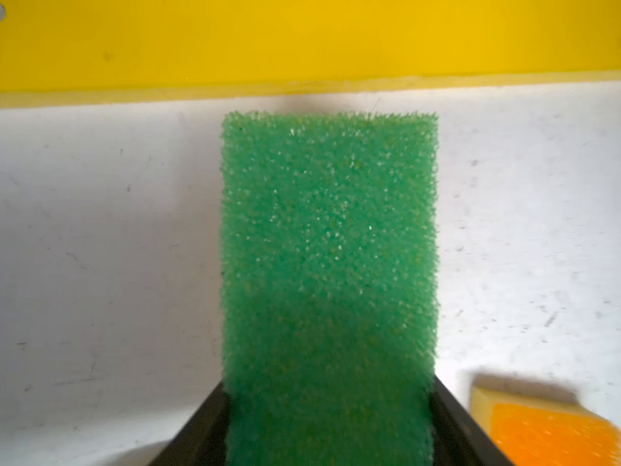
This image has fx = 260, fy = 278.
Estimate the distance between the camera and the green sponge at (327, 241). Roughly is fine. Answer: 7 cm, roughly.
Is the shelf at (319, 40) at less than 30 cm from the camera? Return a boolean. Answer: true
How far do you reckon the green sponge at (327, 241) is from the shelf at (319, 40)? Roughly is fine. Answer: About 11 cm.
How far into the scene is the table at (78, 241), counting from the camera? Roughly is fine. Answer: Around 13 cm.
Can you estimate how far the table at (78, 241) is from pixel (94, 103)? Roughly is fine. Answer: 6 cm
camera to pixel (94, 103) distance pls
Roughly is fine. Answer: Close to 14 cm.
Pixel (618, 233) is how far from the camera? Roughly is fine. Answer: 15 cm.
